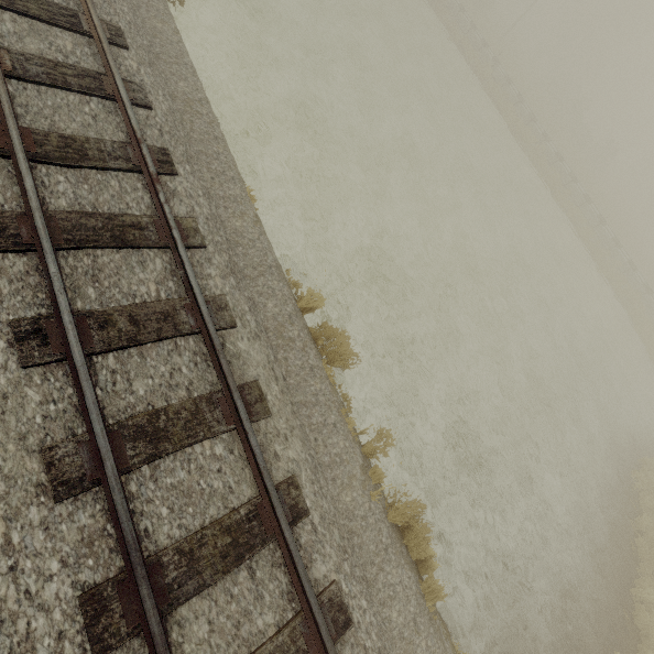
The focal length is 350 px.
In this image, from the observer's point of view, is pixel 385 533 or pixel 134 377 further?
pixel 385 533

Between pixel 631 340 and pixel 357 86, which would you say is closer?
pixel 357 86

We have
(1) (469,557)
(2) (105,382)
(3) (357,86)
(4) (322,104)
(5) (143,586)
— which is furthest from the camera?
(3) (357,86)

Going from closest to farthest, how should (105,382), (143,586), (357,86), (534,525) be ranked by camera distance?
(143,586), (105,382), (534,525), (357,86)

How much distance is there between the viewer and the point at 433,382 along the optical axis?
9.13m

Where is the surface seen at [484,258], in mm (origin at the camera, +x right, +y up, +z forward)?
(6507, 2832, 14623)

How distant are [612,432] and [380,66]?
63.5 ft

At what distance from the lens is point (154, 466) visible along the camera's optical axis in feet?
12.9

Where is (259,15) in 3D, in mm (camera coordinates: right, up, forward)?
(-2423, 11084, 12725)

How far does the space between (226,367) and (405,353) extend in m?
5.50

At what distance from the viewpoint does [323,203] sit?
10025 mm

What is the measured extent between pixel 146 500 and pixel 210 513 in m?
0.73

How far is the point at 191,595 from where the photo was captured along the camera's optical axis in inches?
141

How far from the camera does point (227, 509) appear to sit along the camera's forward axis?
4176mm

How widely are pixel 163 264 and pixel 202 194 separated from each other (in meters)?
1.73

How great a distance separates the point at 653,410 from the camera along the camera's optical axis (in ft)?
59.8

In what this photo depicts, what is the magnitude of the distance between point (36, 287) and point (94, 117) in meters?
3.12

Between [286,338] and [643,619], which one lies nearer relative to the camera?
[286,338]

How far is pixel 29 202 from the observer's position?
4156 mm

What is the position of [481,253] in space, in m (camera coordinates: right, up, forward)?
(6.37, 3.02, 14.63)

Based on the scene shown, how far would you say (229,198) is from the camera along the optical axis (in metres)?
6.55

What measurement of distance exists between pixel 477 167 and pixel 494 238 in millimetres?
5566
